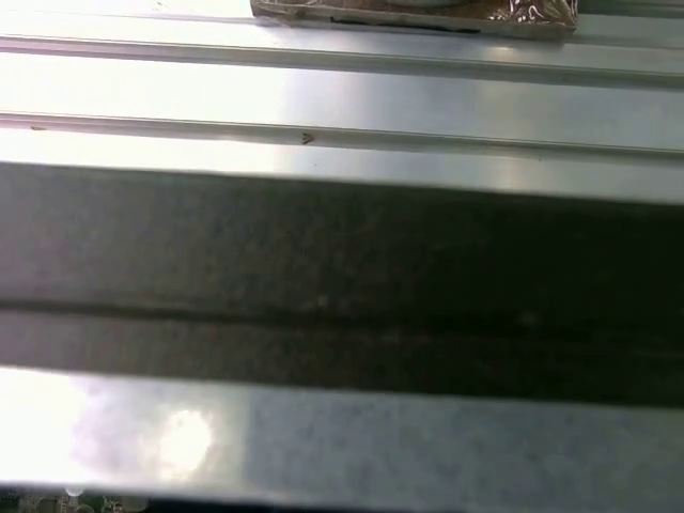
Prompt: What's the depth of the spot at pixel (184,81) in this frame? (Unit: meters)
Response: Looks like 0.21m.

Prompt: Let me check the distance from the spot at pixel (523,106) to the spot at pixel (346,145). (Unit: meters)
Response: It comes to 0.09m.

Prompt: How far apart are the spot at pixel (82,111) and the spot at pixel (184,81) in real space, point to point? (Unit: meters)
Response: The distance is about 0.05m.

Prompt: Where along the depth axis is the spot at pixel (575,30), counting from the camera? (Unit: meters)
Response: That's 0.21m.

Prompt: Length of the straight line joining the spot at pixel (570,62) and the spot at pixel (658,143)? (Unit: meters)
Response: Roughly 0.06m.

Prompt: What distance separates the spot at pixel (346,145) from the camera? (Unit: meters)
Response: Close to 0.21m.

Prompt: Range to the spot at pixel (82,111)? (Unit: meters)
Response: 0.21m or so.

